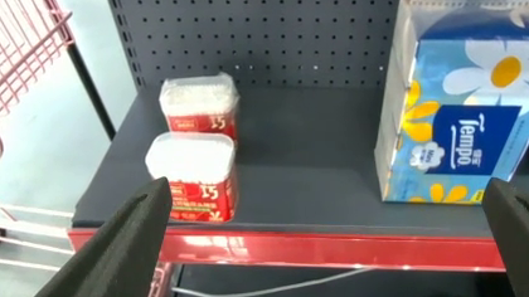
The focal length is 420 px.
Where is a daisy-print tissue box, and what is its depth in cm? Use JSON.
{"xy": [480, 59], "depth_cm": 36.8}
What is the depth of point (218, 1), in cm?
59.8
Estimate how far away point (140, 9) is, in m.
0.608
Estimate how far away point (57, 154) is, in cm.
133.8
